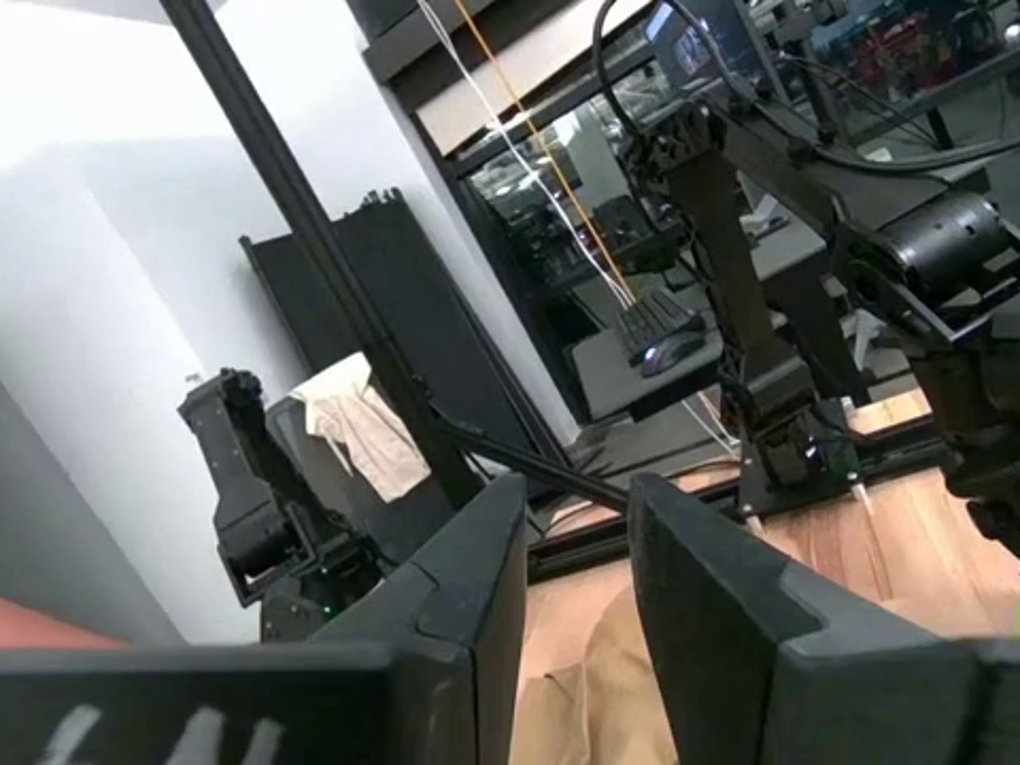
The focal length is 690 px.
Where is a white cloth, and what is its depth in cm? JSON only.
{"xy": [349, 417], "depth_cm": 202.5}
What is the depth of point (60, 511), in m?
3.457
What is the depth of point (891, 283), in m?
0.388
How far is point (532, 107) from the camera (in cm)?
344.4
